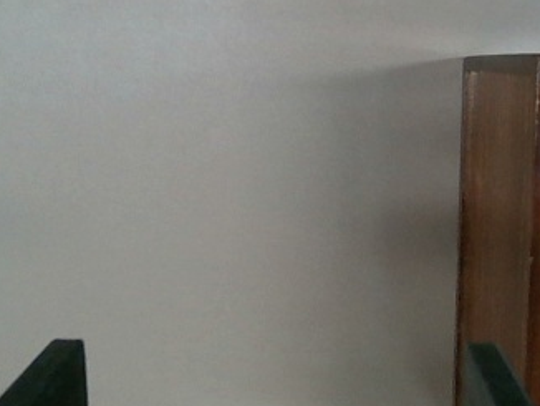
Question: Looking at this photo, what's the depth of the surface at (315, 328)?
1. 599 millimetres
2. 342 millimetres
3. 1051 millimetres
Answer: 1

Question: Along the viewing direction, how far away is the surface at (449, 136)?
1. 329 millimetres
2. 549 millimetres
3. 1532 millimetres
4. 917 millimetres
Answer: 2

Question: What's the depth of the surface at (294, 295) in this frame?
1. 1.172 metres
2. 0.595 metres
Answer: 2

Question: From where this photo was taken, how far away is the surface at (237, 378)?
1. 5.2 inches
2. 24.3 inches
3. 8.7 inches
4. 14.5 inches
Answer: 2

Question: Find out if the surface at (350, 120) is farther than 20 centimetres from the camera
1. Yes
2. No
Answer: 1

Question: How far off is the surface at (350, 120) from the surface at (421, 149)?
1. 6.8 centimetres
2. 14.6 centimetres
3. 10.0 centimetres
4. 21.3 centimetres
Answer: 1

